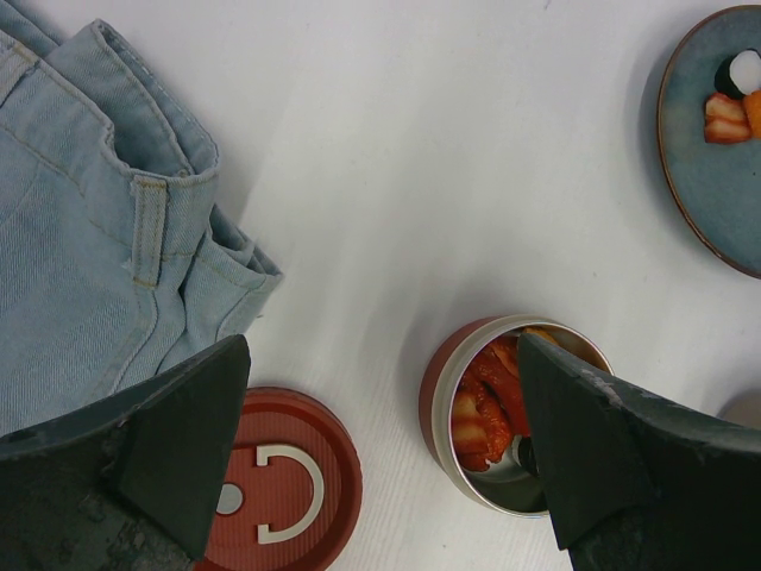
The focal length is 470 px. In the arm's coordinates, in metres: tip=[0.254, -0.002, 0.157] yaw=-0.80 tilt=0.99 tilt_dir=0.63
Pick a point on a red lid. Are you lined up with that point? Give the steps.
Red lid: pixel (291, 490)
Where the gripper would land if lowered vertically: (331, 338)
Offset right in the picture ≈ -0.024 m
Offset up in the picture ≈ -0.085 m
Picture right, in the arm's axes = (cos(yaw), sin(yaw)) = (cos(-0.80), sin(-0.80)) = (0.697, -0.717)
Picture up, in the arm's axes = (-sin(yaw), cos(yaw)) = (0.717, 0.697)
Move = offset right × picture right + offset up × picture up = -0.024 × (0.697, -0.717) + (-0.085) × (0.717, 0.697) = (-0.078, -0.042) m
New position = tip + move = (0.254, -0.002) + (-0.078, -0.042) = (0.176, -0.044) m
Length of the move = √((-0.078)² + (-0.042)²) = 0.089 m
Lined up (within 0.02 m)? 0.089 ≥ 0.02, so no
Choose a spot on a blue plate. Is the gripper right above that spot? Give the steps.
Blue plate: pixel (715, 179)
Where the gripper would land if lowered vertically: (331, 338)
Offset right in the picture ≈ 0.294 m
Offset up in the picture ≈ 0.120 m
Picture right, in the arm's axes = (cos(yaw), sin(yaw)) = (cos(-0.80), sin(-0.80)) = (0.697, -0.717)
Picture up, in the arm's axes = (-sin(yaw), cos(yaw)) = (0.717, 0.697)
Move = offset right × picture right + offset up × picture up = 0.294 × (0.697, -0.717) + 0.120 × (0.717, 0.697) = (0.291, -0.127) m
New position = tip + move = (0.254, -0.002) + (0.291, -0.127) = (0.545, -0.129) m
Length of the move = √(0.291² + (-0.127)²) = 0.318 m
Lined up (within 0.02 m)? 0.318 ≥ 0.02, so no
